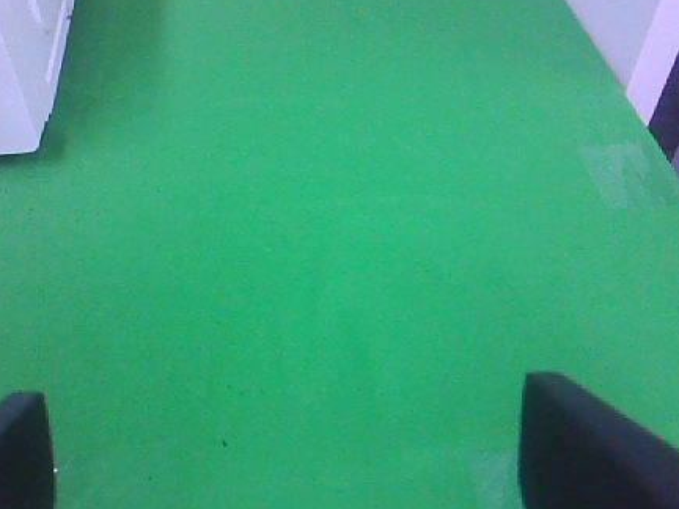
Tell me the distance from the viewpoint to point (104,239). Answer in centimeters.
I'd say 47.2 cm.
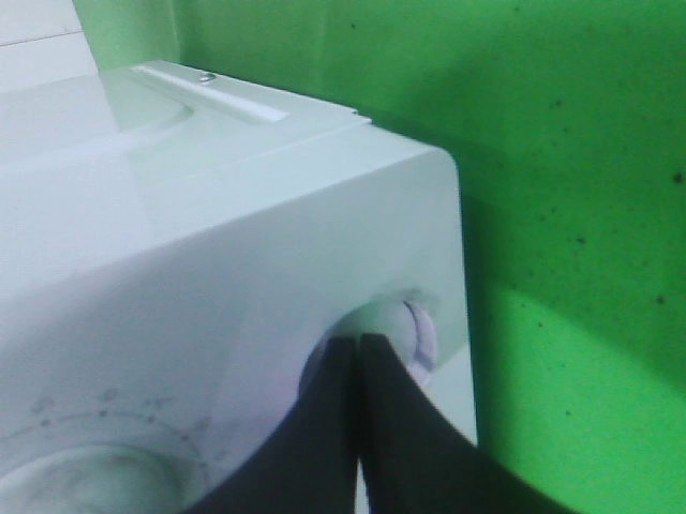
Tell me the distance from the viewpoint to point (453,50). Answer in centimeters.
I'd say 12.4 cm.
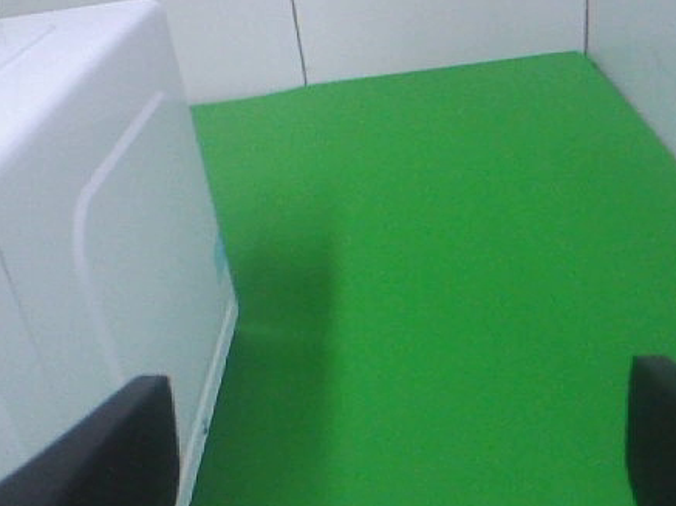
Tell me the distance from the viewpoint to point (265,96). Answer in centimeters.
I'd say 102.5 cm.
